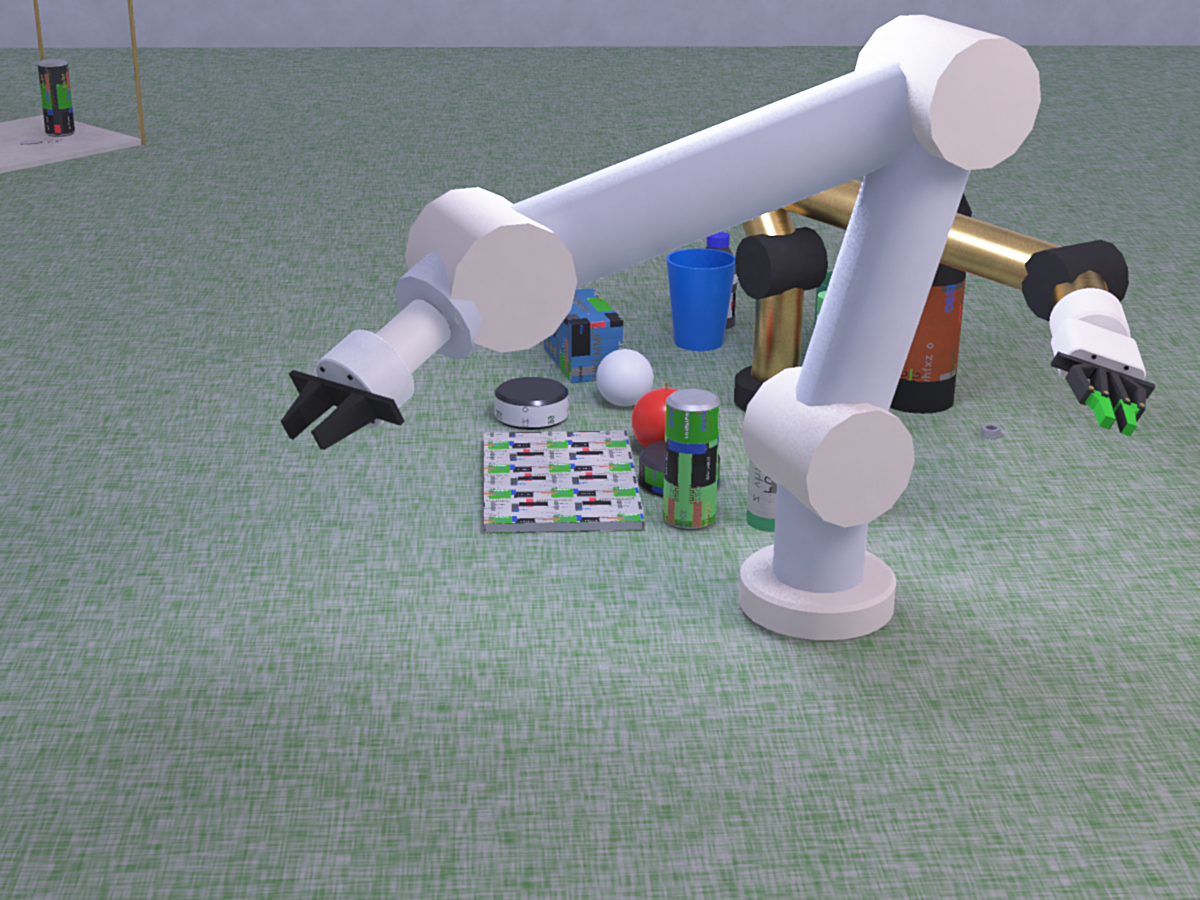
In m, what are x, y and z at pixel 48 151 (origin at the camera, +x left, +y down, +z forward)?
(0.981, -0.531, 3.136)

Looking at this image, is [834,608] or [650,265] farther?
[650,265]

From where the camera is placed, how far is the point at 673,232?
4.688 ft

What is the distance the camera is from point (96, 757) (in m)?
1.375

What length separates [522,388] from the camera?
201.7 cm

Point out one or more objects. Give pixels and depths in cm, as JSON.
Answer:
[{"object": "can", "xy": [691, 459], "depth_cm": 172.4}, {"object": "box", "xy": [585, 336], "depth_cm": 211.2}]

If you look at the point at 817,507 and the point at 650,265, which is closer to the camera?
the point at 817,507

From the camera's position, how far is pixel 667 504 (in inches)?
69.21

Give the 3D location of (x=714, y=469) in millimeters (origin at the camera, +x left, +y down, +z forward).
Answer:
(-113, 19, 1742)

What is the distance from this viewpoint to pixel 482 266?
138.3 cm

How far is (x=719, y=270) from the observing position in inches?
86.20

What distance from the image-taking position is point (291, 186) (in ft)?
9.734

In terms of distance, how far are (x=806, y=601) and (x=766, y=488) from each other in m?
0.214

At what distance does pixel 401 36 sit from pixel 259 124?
33.17 inches

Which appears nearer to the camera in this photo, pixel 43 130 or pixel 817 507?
pixel 817 507

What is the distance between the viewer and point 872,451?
150.1cm

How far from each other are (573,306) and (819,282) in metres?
0.321

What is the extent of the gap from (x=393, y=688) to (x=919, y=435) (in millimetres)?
774
